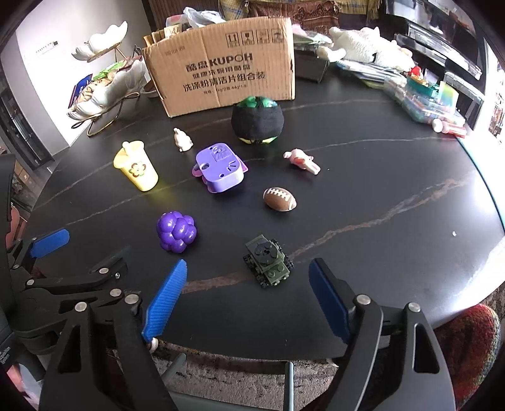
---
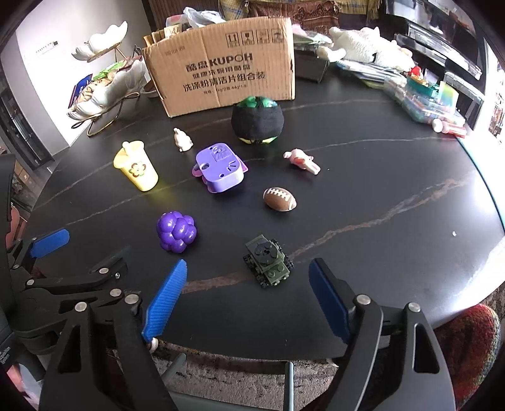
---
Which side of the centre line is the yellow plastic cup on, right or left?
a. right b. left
b. left
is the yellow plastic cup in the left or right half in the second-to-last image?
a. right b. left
b. left
